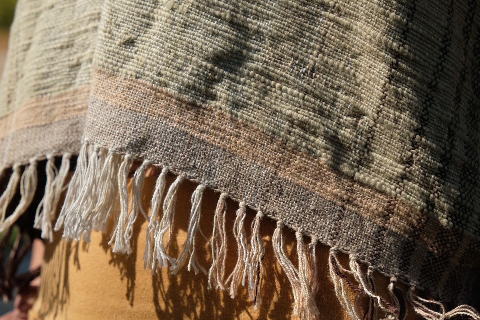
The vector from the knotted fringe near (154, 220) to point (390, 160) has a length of 19 centimetres.
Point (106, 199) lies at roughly 56 centimetres from the camera.
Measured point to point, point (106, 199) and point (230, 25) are 17 centimetres apart.
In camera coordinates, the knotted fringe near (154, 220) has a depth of 55 centimetres.
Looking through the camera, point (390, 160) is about 54 centimetres away.
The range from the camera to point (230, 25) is 55 centimetres.
